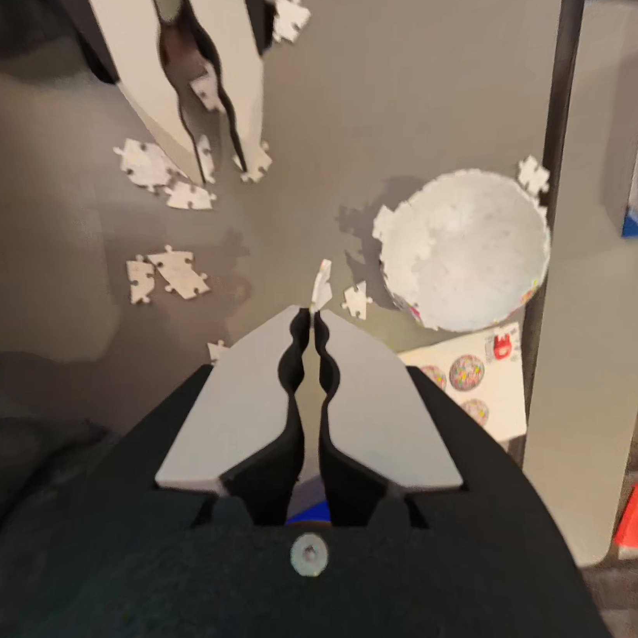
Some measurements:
Along the camera's viewing axis, the shell at (464, 248) is 12.8 in out.
The distance between the lens and the surface at (313, 405) is 13.9 in.
The vector from the surface at (142, 363) to the shell at (464, 248) has a length of 13.9 in.
Comparing the surface at (353, 187) with the surface at (174, 123), the nearer to the camera is the surface at (174, 123).
The distance from the camera to the surface at (142, 363) is 12.5 in.
The distance from the surface at (353, 187) to the surface at (626, 349) is 15.6 in.
Seen from the camera, the surface at (482, 269) lies at a depth of 12.5 in.
